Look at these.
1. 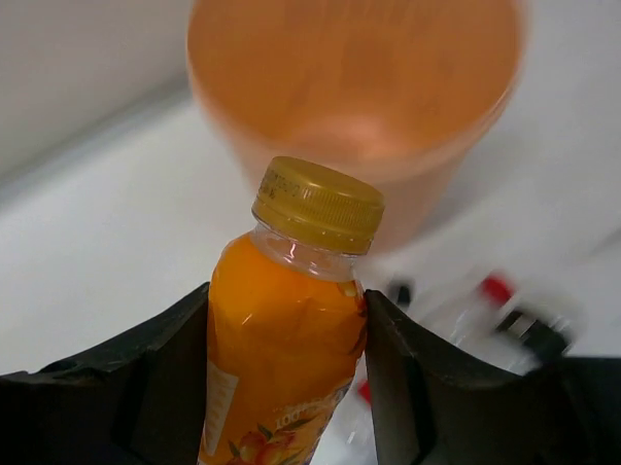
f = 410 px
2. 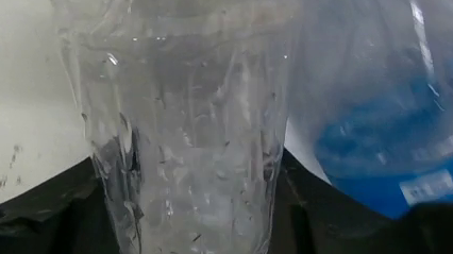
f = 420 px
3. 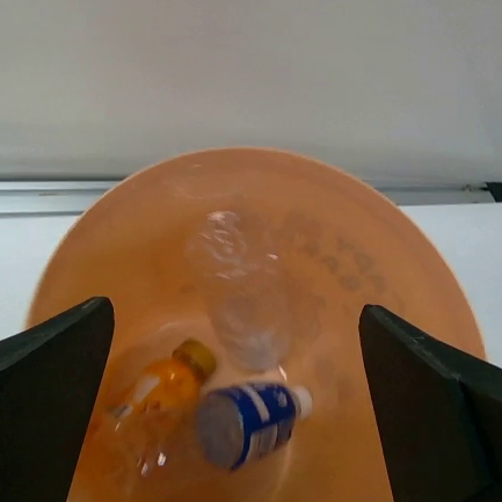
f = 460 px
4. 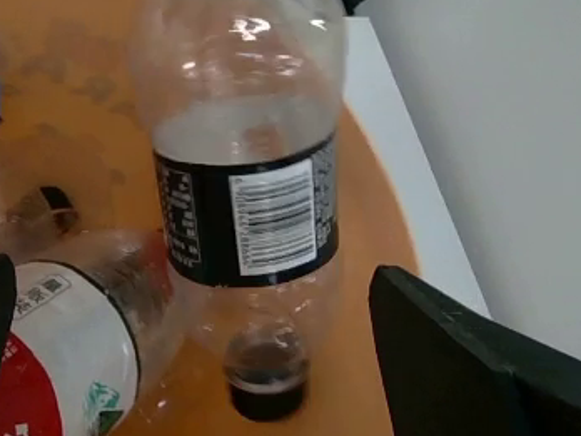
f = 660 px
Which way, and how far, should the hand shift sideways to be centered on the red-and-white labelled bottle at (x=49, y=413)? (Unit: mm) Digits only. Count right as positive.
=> -35
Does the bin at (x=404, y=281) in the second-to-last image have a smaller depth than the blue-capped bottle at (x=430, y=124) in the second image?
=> No.
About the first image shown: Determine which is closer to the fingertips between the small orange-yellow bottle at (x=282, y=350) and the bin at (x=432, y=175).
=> small orange-yellow bottle
